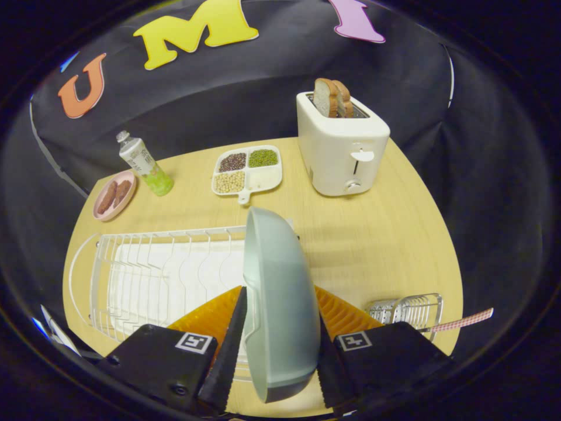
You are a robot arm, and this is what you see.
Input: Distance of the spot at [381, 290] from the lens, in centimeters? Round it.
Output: 24 cm.
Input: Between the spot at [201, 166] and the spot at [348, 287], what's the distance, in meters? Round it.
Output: 0.50 m.
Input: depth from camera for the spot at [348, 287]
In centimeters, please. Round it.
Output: 26 cm.
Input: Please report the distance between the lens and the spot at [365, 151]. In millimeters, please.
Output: 264 mm.
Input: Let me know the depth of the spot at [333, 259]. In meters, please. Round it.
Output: 0.29 m.
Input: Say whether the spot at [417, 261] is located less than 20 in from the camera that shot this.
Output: Yes.
